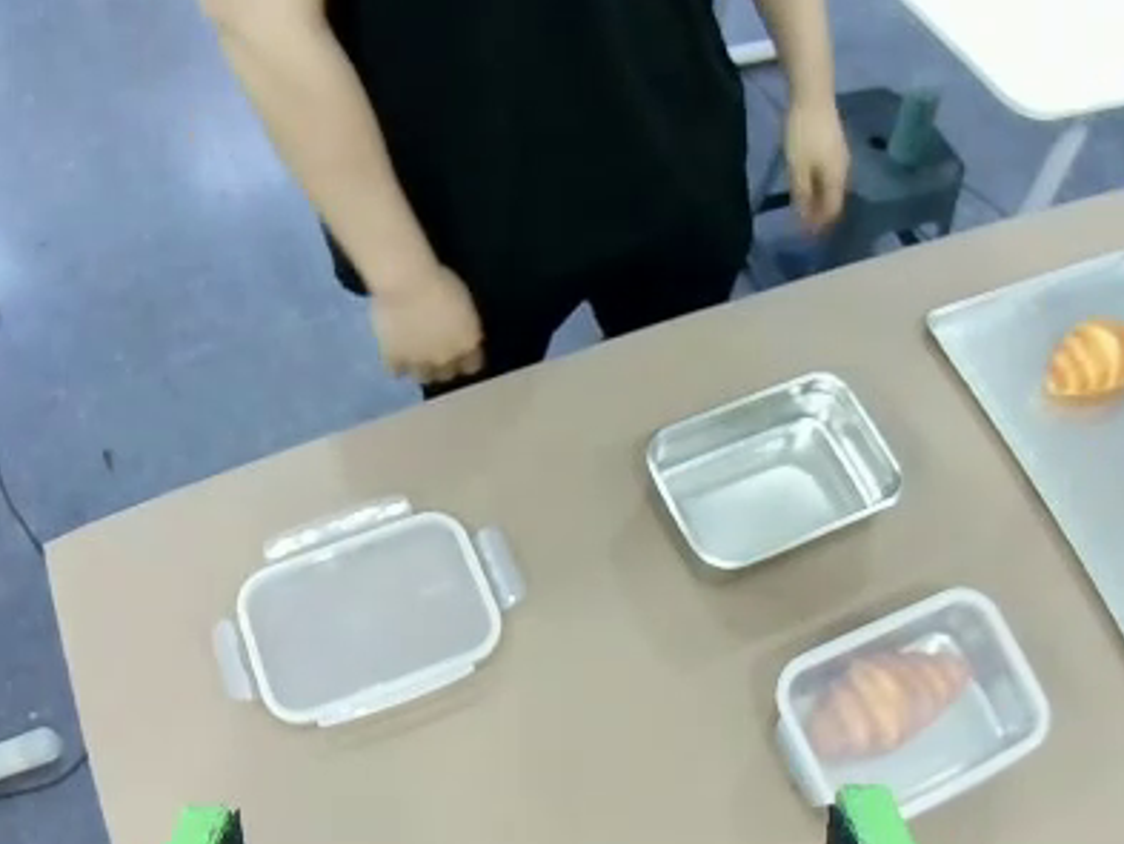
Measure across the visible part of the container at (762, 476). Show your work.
True size ≈ 12.6 cm
Edge pixels: (744, 400), (806, 545)
Size in pixels = √((806 − 744)² + (545 − 400)²) = 158 px
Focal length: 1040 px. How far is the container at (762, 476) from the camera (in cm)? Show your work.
Depth = focal length × true size / size in pixels = 1040 × 12.6 / 158 = 82.9 cm
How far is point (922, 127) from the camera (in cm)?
156.0
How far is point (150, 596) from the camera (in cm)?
78.3
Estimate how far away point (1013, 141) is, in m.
2.246
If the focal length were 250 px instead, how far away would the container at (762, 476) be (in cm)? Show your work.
Depth = focal length × true size / size in pixels = 250 × 12.6 / 158 = 19.9 cm
